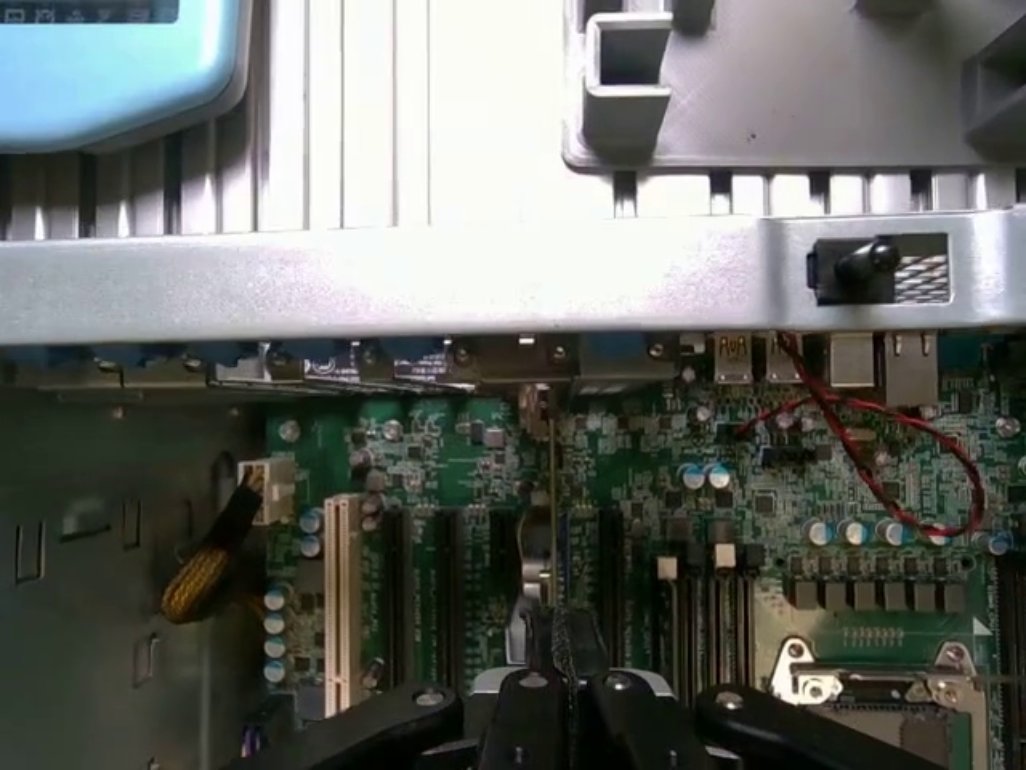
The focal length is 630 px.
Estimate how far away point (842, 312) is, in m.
0.09
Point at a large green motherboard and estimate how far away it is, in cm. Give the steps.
Position in the image: (722, 549)
Opposite edges: (268, 565), (1001, 565)
Size in pixels = 1001 - 268 = 733 px
Actual size ~ 27.6 cm
Depth = focal length * actual size / size in pixels = 630 * 27.6 / 733 = 23.7 cm
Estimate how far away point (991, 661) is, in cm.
22.7
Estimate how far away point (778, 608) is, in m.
0.23
